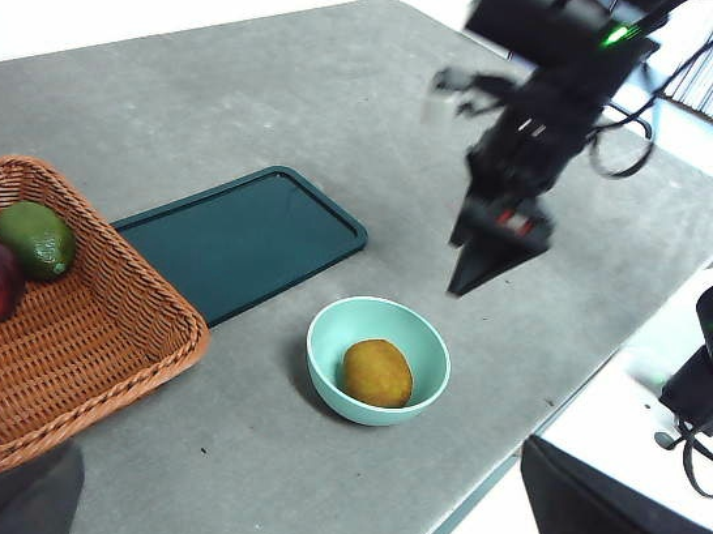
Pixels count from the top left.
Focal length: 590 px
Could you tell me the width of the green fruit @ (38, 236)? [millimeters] Probably around 47 mm.
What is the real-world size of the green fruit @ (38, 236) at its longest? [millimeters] close to 74 mm
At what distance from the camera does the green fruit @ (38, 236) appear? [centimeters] The depth is 49.6 cm.
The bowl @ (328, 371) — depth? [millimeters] Looks like 514 mm.
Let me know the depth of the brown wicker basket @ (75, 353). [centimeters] 48.6 cm, roughly.
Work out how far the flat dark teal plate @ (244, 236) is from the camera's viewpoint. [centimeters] The depth is 63.0 cm.
